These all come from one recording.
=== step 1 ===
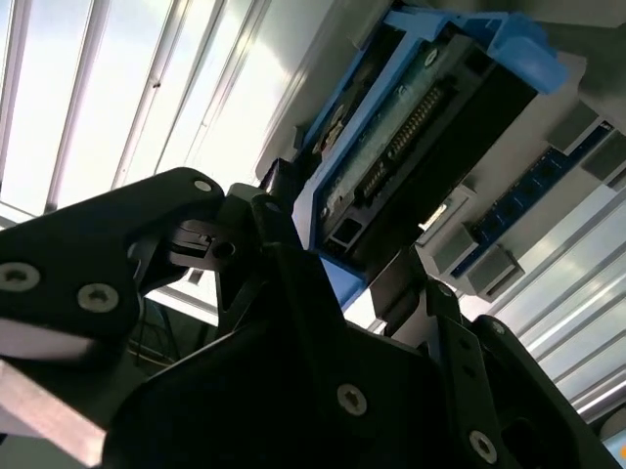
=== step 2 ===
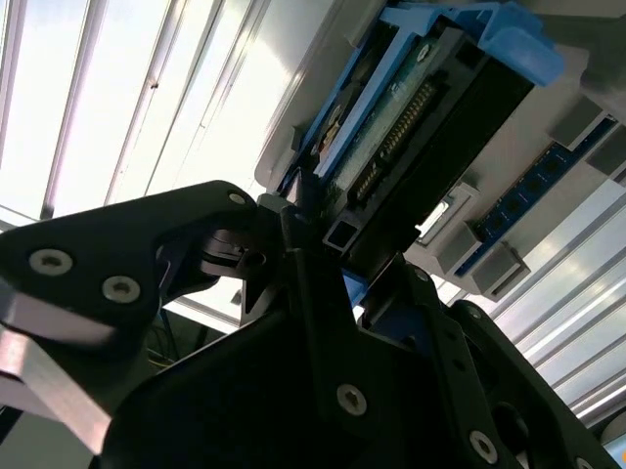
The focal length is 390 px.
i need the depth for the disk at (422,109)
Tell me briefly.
I'd estimate 102 mm.
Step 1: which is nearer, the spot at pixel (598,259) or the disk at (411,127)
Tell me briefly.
The disk at (411,127).
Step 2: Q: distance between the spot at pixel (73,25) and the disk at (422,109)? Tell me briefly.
About 223 mm, straight-line.
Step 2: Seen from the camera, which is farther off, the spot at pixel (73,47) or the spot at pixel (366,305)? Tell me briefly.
Looks like the spot at pixel (73,47).
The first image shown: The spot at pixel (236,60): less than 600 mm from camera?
Yes
